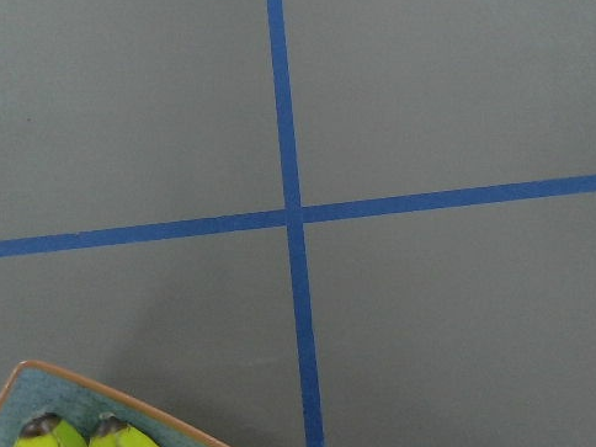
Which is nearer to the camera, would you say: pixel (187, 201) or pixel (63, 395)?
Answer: pixel (63, 395)
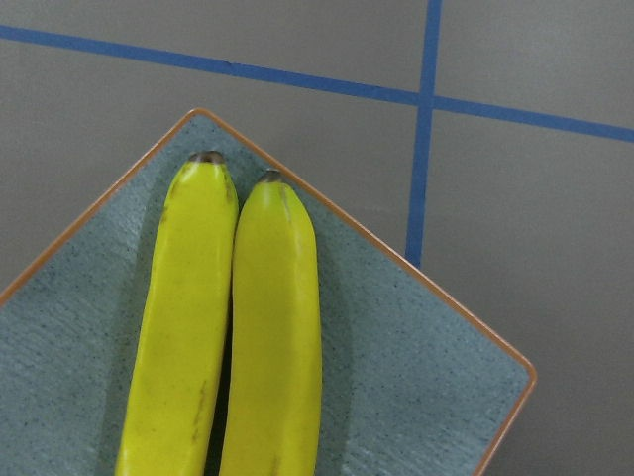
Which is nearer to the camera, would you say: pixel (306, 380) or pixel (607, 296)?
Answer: pixel (306, 380)
